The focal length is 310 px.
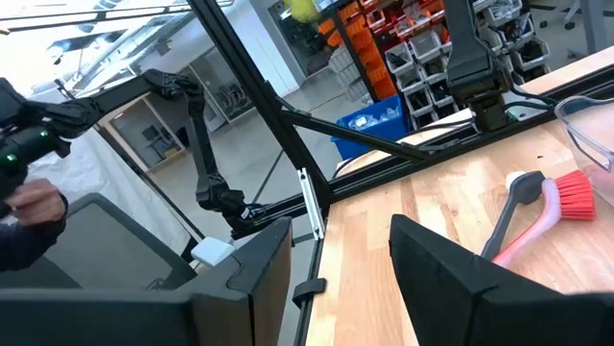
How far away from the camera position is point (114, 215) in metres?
1.117

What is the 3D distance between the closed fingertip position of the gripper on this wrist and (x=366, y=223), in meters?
0.472

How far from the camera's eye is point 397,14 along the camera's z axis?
2149mm

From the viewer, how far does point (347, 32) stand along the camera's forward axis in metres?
2.391

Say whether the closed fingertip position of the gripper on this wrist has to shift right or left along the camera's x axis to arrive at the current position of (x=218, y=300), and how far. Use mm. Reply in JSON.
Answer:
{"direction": "left", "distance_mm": 23}

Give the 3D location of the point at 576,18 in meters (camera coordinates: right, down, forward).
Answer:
(2.439, -1.418, 2.794)

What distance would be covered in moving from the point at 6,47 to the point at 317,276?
4.525 metres

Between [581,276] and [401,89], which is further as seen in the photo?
[401,89]

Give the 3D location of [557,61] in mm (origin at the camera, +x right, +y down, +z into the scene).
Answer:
(1912, -869, 2344)

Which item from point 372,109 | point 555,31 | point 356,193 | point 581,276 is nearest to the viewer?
point 581,276

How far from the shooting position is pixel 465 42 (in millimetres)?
516

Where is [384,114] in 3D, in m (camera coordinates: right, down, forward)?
(0.594, -0.467, 2.421)

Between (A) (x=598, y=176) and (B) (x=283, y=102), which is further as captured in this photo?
(B) (x=283, y=102)

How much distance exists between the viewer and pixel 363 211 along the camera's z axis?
0.604 meters

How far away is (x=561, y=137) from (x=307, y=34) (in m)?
5.187

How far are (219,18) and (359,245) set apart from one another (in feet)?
1.508

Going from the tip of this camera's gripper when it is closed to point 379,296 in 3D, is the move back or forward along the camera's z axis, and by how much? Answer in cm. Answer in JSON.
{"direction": "forward", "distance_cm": 31.2}

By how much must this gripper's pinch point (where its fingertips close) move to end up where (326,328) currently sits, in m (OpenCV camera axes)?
(0.014, 0.192, 0.314)

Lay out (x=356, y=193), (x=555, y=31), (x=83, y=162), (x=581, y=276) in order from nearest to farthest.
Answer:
(x=581, y=276)
(x=356, y=193)
(x=83, y=162)
(x=555, y=31)

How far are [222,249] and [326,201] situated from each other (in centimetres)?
53.1

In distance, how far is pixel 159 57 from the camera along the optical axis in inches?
192.14

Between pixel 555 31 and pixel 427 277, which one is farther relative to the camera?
pixel 555 31

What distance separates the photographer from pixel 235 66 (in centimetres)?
56.5

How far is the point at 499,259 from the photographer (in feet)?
1.159

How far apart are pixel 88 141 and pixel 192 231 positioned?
1.029m

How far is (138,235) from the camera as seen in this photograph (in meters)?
1.145

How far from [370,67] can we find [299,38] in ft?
10.069
